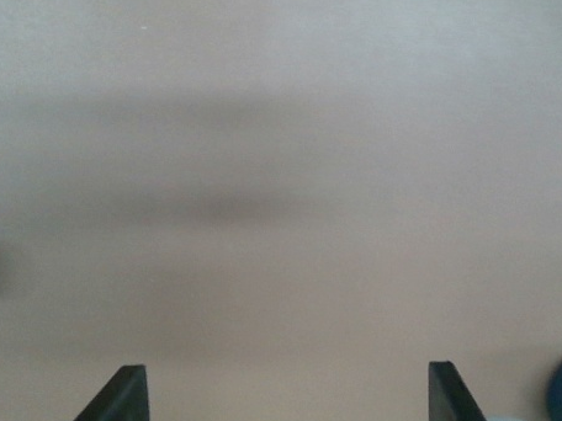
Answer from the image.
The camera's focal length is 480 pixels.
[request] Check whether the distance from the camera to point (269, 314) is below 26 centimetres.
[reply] No.
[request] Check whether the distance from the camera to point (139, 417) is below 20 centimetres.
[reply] Yes.
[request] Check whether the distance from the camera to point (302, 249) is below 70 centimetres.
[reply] Yes.
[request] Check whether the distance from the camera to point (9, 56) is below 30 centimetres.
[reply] No.
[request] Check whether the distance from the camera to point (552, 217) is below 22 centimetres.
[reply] No.
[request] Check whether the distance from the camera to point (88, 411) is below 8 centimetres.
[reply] No.
